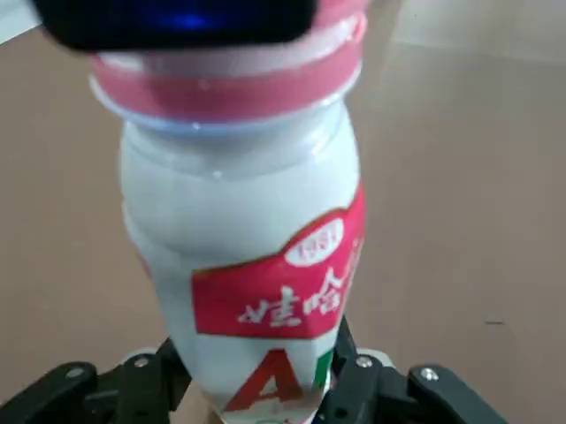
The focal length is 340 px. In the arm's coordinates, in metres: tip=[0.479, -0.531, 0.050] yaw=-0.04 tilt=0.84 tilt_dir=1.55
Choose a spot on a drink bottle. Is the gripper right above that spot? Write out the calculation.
Drink bottle: at (239, 203)
Going straight down, the gripper lands at: (273, 364)
Offset right in the image ≈ 0.005 m (measured parallel to the ground, though from here the point appears left of the landing spot)
Offset up in the image ≈ -0.027 m (measured parallel to the ground, though from here the point appears above the landing spot)
Image right, in the arm's axes = (cos(yaw), sin(yaw)) = (cos(-0.04), sin(-0.04)) = (0.999, -0.040)
Image up, in the arm's axes = (-sin(yaw), cos(yaw)) = (0.040, 0.999)
Move = offset right * image right + offset up * image up = 0.005 * (0.999, -0.040) + (-0.027) * (0.040, 0.999) = (0.004, -0.027) m
New position = tip + move = (0.479, -0.531) + (0.004, -0.027) = (0.483, -0.558) m
Distance to move = sqrt(0.004^2 + (-0.027)^2) = 0.027 m
Lined up (within 0.02 m)? 0.027 >= 0.02, so no
